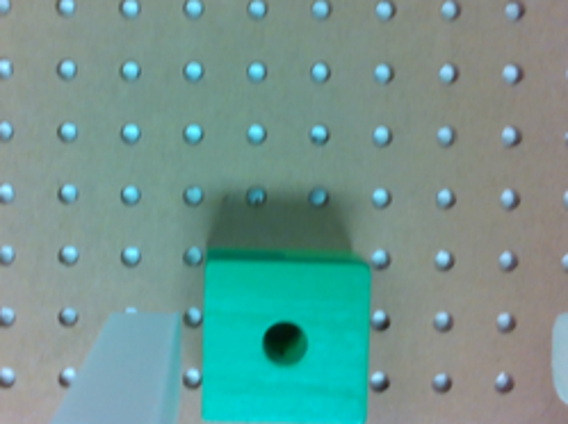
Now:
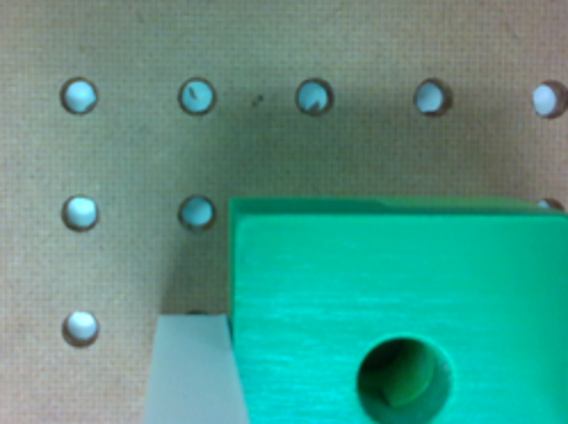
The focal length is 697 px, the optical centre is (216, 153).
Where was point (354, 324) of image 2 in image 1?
[265, 317]
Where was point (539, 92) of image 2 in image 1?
[377, 193]
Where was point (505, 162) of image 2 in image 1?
[357, 232]
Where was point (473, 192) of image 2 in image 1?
[340, 247]
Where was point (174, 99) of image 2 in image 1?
[181, 197]
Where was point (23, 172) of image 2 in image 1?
[102, 234]
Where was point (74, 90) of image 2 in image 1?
[129, 191]
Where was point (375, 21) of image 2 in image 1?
[288, 157]
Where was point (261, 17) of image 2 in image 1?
[227, 154]
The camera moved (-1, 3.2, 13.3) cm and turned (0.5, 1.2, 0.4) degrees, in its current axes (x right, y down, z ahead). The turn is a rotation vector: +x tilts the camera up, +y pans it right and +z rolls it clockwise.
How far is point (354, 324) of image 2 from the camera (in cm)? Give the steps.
In image 1: (265, 317)
Lens distortion: small
Without the rotation = (265, 317) rotated by (-0.5, -1.2, -0.4) degrees = (252, 323)
Parallax in x = 252 - 354 = -102 px
Pixels from centre = 252 - 216 = 36 px
Depth = (focal length * move right - pixels from centre * move ahead) / parallax = (697 * (-1) - 36 * 13.3) / (-102) = (-697 - 478.8) / (-102) = -1175.8 / (-102) = 11.5 cm
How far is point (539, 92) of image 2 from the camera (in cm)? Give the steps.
In image 1: (377, 193)
Lens distortion: small
Without the rotation = (377, 193) rotated by (-0.5, -1.2, -0.4) degrees = (362, 198)
Parallax in x = 362 - 539 = -177 px
Pixels from centre = 362 - 216 = 146 px
Depth = (focal length * move right - pixels from centre * move ahead) / parallax = (697 * (-1) - 146 * 13.3) / (-177) = (-697 - 1941.8) / (-177) = -2638.8 / (-177) = 14.9 cm
